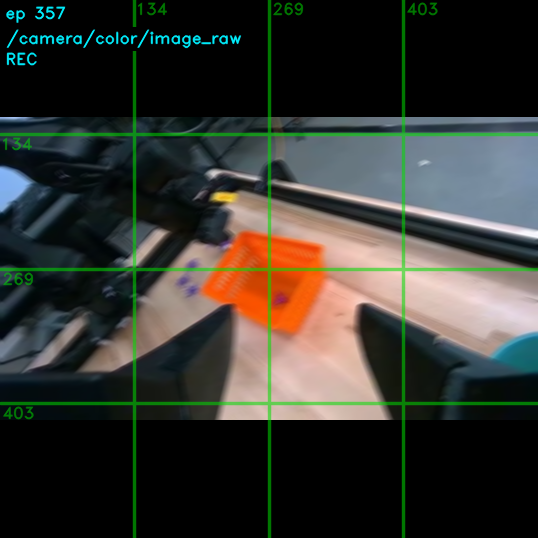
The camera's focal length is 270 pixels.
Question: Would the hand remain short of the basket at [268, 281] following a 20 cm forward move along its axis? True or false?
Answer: true

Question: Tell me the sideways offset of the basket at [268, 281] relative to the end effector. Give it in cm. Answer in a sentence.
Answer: The left/right displacement of the basket at [268, 281] relative to the tool tip is 2 cm to the left.

